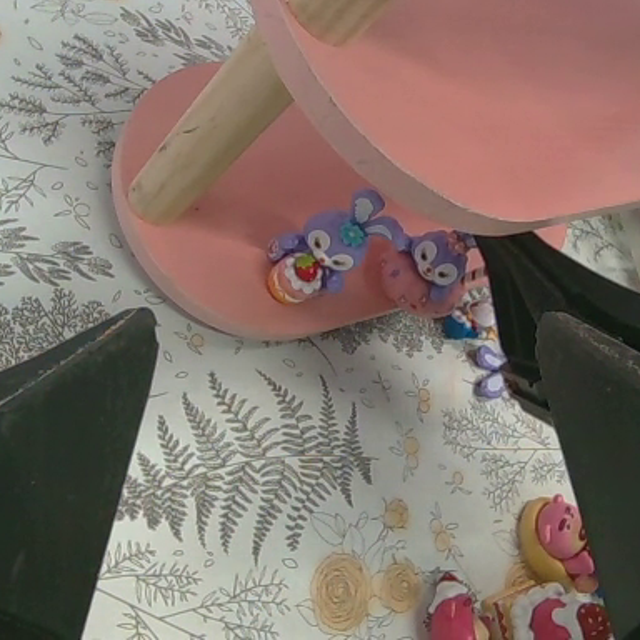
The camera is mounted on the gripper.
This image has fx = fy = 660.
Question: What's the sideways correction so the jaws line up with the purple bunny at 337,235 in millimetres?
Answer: Left 7 mm

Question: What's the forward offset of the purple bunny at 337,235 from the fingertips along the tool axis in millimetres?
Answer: About 141 mm

